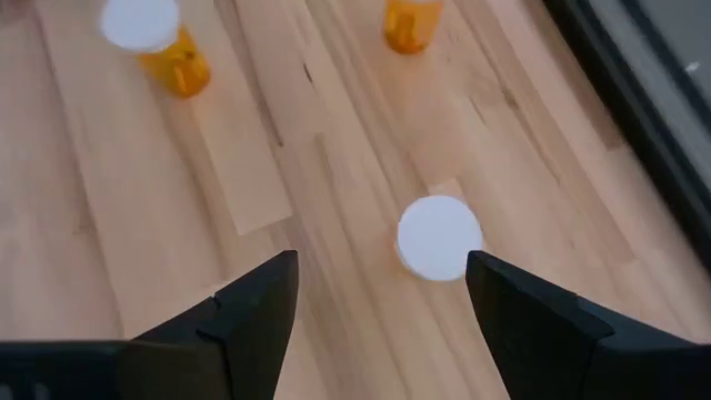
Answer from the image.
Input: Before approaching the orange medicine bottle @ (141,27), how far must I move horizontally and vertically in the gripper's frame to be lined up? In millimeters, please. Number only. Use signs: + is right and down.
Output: -140, -80
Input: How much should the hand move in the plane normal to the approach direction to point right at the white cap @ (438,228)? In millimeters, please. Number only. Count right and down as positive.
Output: 35, 24
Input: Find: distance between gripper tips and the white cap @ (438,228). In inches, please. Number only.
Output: 3.5
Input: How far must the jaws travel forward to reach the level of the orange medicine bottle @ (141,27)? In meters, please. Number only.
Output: 0.146
